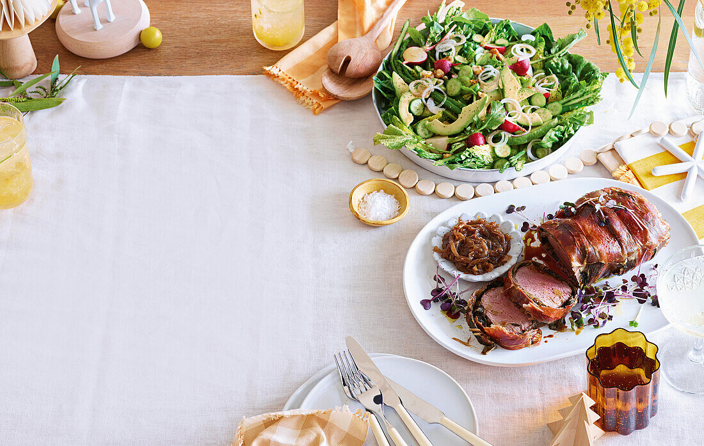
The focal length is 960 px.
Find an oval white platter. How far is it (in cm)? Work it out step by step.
Position in the image: (534, 210)
Edge pixels: (408, 298), (697, 239)
Span in pixels = √((697 − 408)² + (298 − 239)²) = 295 px
Physical span ≈ 40.1 cm
Distance from the camera = focal length × physical span / span in pixels = 960 × 40.1 / 295 = 130.5 cm
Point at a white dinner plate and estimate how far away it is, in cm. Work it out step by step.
Position in the image: (411, 381)
Edge pixels: (314, 386), (473, 406)
Span in pixels = √((473 − 314)² + (406 − 386)²) = 160 px
Physical span ≈ 19.8 cm
Distance from the camera = focal length × physical span / span in pixels = 960 × 19.8 / 160 = 118.8 cm
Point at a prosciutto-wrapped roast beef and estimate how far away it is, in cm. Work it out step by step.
Position in the image: (604, 235)
Edge pixels: (544, 249), (663, 219)
Span in pixels = √((663 − 544)² + (249 − 219)²) = 123 px
Physical span ≈ 15.9 cm
Distance from the camera = focal length × physical span / span in pixels = 960 × 15.9 / 123 = 124.1 cm
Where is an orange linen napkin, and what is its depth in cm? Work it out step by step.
Position in the image: (304, 429)
Edge pixels: (238, 431), (367, 427)
Span in pixels = √((367 − 238)² + (431 − 427)²) = 129 px
Physical span ≈ 15.3 cm
Distance from the camera = focal length × physical span / span in pixels = 960 × 15.3 / 129 = 113.9 cm
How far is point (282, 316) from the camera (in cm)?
130.7
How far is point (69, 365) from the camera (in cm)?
126.2
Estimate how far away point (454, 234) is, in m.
1.312
